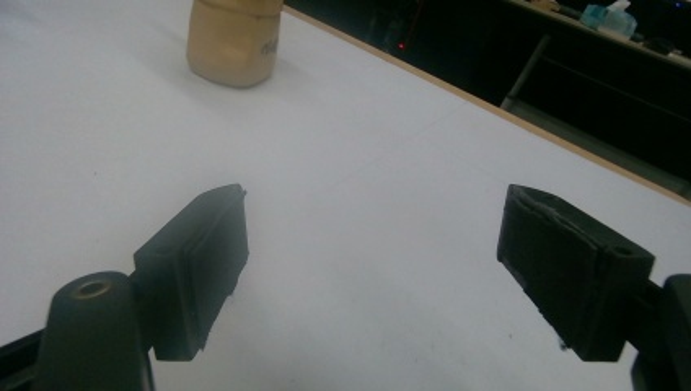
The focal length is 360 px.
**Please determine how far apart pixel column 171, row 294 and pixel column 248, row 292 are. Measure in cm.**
The Euclidean distance from pixel column 171, row 294 to pixel column 248, row 292 measures 9.5 centimetres.

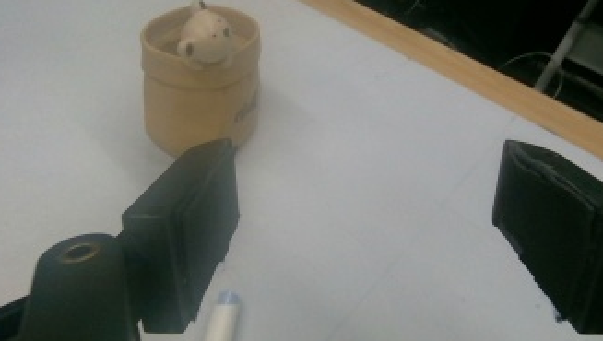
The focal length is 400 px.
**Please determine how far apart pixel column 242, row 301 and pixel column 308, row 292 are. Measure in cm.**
The Euclidean distance from pixel column 242, row 301 to pixel column 308, row 292 measures 3.5 centimetres.

